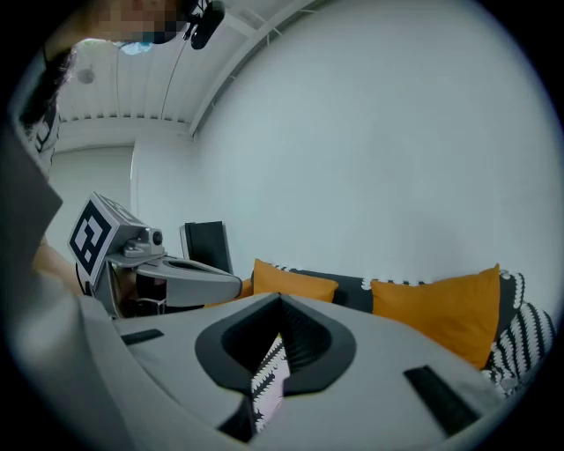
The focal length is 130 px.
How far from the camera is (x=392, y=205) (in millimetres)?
451

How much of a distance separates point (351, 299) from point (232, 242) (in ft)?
3.717

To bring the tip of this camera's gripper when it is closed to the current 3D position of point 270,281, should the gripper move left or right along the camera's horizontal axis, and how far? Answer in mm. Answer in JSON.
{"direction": "left", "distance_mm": 65}

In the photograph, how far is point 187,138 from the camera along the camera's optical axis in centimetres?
175.2

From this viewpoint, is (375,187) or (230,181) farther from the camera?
(230,181)

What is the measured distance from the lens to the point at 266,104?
80.6 cm

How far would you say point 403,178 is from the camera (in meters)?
0.409

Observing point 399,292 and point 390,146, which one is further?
point 390,146

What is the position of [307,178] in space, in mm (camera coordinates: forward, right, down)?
(703, 130, -253)

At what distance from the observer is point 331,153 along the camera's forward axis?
59.6 cm

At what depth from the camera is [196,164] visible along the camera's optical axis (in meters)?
1.879

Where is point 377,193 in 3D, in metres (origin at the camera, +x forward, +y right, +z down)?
(0.488, 0.397, -0.131)

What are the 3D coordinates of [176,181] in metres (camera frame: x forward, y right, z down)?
(1.668, -1.634, -0.664)

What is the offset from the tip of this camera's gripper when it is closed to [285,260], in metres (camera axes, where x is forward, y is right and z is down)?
(0.759, 0.023, 0.186)

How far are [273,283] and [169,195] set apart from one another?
2.018m

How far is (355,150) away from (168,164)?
2.411 metres

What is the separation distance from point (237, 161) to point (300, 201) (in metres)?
0.752

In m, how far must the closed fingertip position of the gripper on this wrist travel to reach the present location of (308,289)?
0.502

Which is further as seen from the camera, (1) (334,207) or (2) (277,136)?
(2) (277,136)

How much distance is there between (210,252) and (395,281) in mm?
1430

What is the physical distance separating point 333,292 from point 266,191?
73.2 centimetres

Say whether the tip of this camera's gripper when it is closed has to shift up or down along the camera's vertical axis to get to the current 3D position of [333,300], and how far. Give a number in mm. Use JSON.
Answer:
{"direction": "down", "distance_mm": 313}

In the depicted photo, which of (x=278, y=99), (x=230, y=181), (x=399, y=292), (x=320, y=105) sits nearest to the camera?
(x=399, y=292)

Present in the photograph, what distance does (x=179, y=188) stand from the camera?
1702 mm

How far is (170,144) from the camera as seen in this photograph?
1557 mm

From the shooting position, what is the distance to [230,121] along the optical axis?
113.1cm

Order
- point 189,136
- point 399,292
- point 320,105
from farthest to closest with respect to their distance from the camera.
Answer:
point 189,136 > point 320,105 > point 399,292
